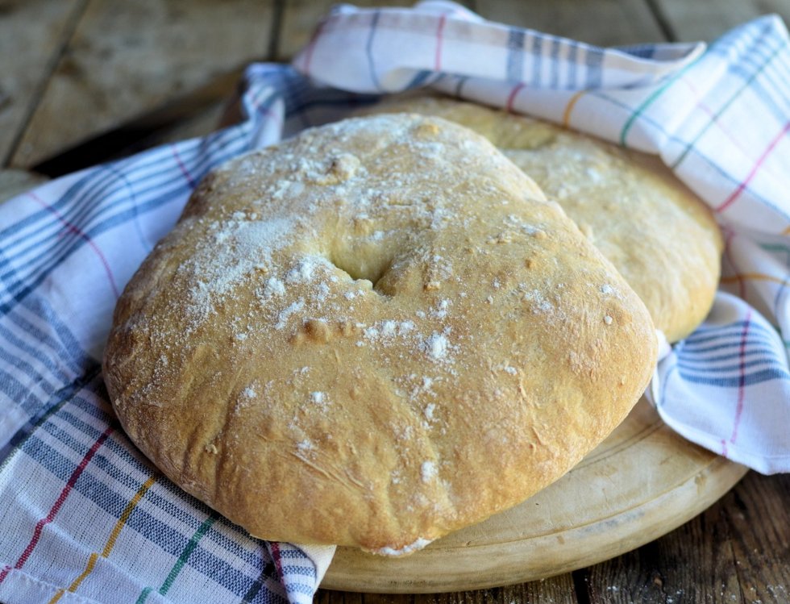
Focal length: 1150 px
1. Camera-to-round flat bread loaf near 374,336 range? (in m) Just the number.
0.504
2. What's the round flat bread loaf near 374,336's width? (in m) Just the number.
0.240
